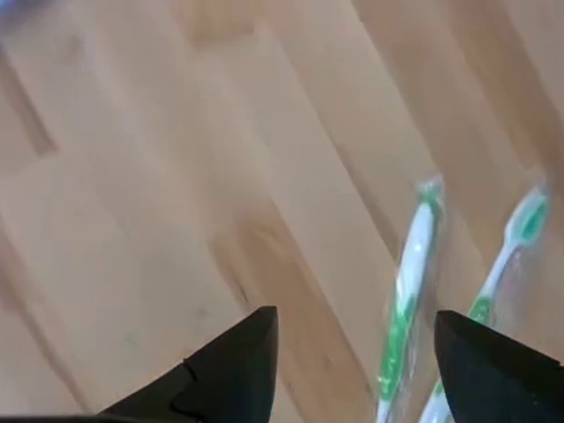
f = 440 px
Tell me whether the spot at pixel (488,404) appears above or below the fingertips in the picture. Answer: below
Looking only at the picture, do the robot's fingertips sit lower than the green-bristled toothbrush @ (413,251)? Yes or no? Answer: yes
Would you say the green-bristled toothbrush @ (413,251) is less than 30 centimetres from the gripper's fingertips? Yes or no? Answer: yes
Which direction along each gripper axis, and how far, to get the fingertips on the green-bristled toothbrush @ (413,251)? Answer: 4.2 centimetres right, 3.0 centimetres down and 13.5 centimetres forward
